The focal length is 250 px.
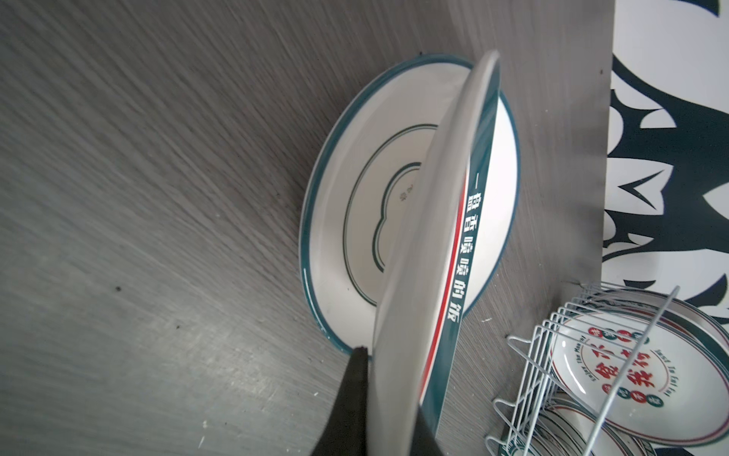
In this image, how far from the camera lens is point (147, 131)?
0.328ft

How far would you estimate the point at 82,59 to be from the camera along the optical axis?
0.284 ft

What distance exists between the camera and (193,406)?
0.448ft

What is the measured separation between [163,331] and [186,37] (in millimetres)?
121

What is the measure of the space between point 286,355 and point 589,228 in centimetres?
53.4

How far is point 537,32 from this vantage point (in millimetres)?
226

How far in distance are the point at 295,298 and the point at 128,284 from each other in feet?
0.251

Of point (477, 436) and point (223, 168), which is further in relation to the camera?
point (477, 436)

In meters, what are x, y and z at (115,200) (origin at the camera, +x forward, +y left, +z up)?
(0.100, 0.101, 0.007)

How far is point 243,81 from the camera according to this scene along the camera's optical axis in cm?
11.4

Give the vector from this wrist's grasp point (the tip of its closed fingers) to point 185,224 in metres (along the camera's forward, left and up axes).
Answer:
(0.019, 0.084, 0.048)

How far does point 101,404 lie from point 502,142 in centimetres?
26.9

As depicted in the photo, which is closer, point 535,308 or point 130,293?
point 130,293

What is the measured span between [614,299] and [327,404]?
0.458m

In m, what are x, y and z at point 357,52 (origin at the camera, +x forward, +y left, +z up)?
(0.139, 0.008, 0.086)

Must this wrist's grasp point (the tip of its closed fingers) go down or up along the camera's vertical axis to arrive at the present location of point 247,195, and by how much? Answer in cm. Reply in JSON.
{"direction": "up", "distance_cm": 6.2}

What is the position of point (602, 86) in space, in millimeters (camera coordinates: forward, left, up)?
(336, -306, 165)

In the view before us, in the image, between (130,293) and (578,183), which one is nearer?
(130,293)

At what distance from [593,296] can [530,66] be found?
381 millimetres

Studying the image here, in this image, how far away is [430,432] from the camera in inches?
2.37

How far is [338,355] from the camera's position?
0.611 ft

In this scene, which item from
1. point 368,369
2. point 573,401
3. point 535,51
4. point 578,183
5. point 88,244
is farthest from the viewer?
point 573,401

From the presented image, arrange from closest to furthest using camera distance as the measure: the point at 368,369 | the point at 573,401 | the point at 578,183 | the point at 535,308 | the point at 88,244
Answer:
the point at 368,369, the point at 88,244, the point at 578,183, the point at 535,308, the point at 573,401

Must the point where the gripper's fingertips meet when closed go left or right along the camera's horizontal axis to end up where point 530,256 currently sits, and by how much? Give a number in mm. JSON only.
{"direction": "right", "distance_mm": 209}

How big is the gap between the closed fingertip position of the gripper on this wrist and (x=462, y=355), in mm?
247

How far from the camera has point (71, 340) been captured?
0.337 feet

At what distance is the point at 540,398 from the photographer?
0.427 metres
